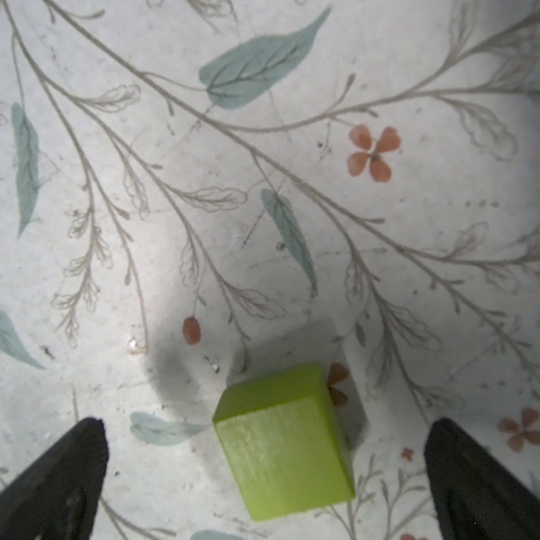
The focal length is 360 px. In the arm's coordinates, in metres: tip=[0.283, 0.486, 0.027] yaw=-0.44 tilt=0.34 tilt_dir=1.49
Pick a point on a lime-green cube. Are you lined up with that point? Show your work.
Lime-green cube: at (282, 442)
Spot straight below the gripper: (263, 439)
Gap right in the picture ≈ 0.005 m
Gap up in the picture ≈ -0.001 m
Picture right, in the arm's axes = (cos(yaw), sin(yaw)) = (cos(-0.44), sin(-0.44)) = (0.905, -0.426)
Picture up, in the arm's axes = (-sin(yaw), cos(yaw)) = (0.426, 0.905)
Move = gap right × picture right + gap up × picture up = 0.005 × (0.905, -0.426) + (-0.001) × (0.426, 0.905) = (0.004, -0.003) m
New position = tip + move = (0.283, 0.486) + (0.004, -0.003) = (0.287, 0.483) m
Length of the move = √(0.004² + (-0.003)²) = 0.005 m
Lined up (within 0.02 m)? 0.005 < 0.02, so yes
